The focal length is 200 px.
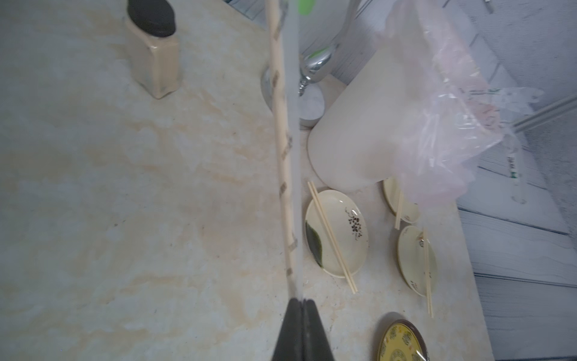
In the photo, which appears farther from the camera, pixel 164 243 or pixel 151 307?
pixel 164 243

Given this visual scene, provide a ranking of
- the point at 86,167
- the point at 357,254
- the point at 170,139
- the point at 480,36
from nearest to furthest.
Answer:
the point at 86,167 → the point at 170,139 → the point at 357,254 → the point at 480,36

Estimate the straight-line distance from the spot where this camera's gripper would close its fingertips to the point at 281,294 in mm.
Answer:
221

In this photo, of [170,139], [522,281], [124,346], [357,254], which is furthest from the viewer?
[522,281]

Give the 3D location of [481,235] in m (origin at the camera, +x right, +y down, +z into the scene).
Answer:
(0.617, 0.135, 0.669)

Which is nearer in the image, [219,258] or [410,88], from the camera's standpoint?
[410,88]

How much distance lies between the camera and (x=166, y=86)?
27.4cm

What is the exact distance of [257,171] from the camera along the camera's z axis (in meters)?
0.34

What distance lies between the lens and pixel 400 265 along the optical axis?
0.44 meters

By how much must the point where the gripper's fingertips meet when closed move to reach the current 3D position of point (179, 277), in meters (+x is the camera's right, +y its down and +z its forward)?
(-0.137, 0.044, 0.142)

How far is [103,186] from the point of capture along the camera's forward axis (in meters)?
0.23

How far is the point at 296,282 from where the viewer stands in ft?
0.28

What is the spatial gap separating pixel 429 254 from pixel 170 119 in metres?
0.61

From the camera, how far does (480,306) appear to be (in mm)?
599

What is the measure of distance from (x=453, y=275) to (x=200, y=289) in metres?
0.65

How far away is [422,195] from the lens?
237mm

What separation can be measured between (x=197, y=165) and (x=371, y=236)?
1.181ft

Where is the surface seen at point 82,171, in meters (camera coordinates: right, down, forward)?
(-0.233, -0.021, 0.220)

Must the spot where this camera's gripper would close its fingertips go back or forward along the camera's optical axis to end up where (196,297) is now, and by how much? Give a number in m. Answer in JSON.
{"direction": "forward", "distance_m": 0.145}

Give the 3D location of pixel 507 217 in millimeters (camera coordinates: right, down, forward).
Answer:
(669, 73, 634)

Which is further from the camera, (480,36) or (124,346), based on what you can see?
(480,36)

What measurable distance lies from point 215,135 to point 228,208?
4.38 inches

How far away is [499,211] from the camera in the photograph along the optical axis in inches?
25.68

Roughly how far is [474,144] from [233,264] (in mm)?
321

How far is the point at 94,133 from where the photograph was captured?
235 mm

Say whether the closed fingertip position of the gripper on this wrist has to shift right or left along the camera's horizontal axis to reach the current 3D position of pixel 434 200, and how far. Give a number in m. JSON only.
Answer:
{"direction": "right", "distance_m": 0.168}

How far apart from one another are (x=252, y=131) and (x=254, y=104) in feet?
0.19
